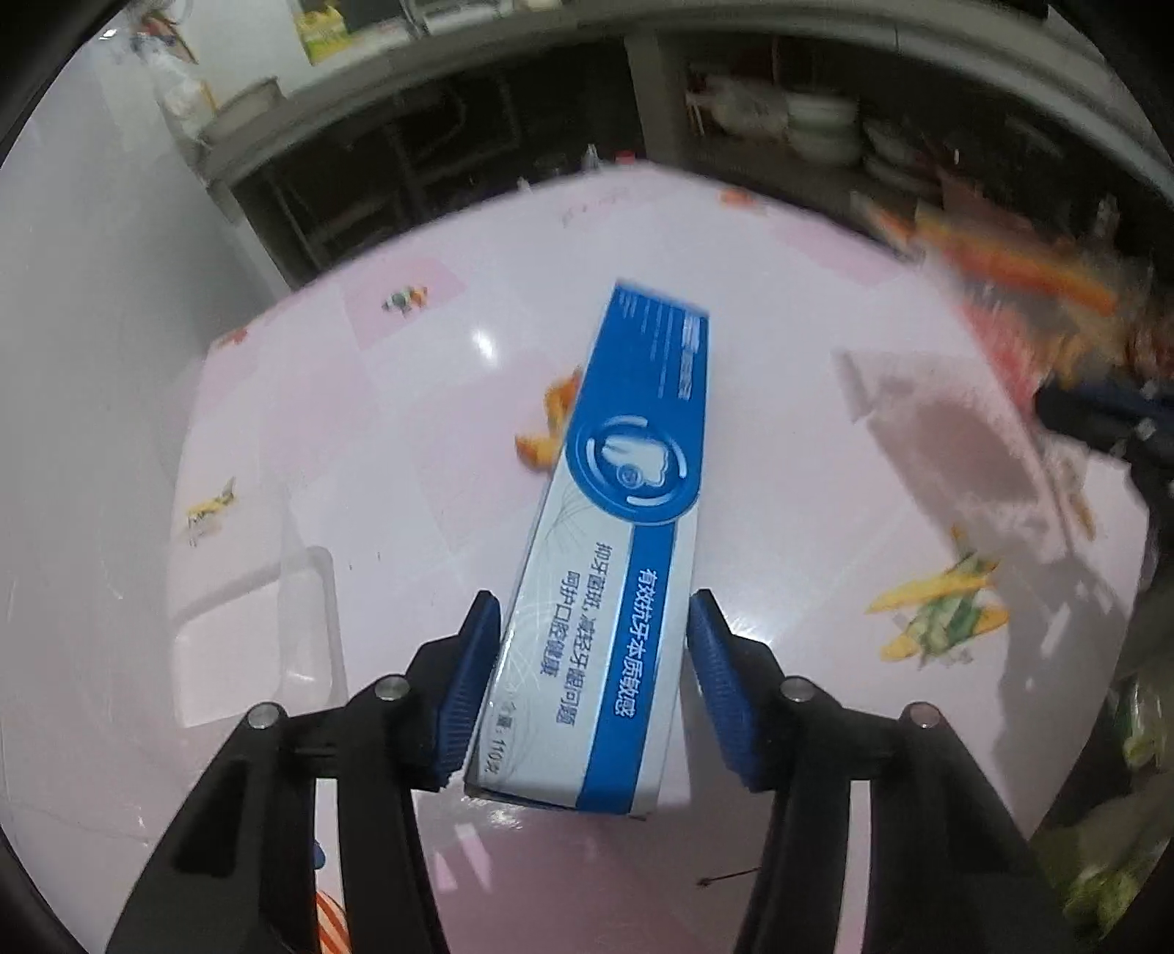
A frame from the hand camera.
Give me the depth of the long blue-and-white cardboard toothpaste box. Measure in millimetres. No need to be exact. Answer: 124 mm.
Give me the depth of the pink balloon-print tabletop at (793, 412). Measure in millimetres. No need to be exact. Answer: 190 mm.
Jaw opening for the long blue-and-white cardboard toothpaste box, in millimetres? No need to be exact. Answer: 45 mm.
